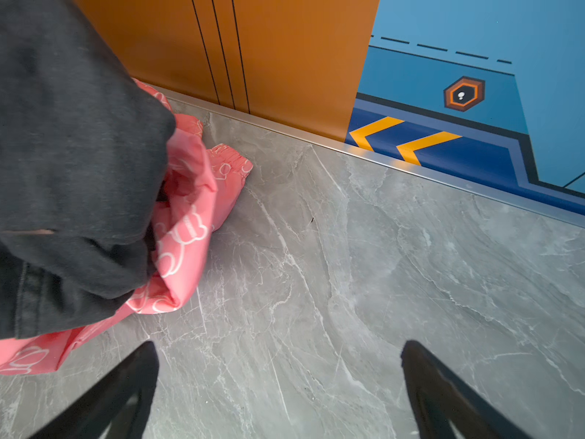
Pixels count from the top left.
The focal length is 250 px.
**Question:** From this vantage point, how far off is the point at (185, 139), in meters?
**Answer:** 0.181

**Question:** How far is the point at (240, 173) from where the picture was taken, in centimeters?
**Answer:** 38.2

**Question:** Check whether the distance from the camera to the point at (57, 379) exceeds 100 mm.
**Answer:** yes

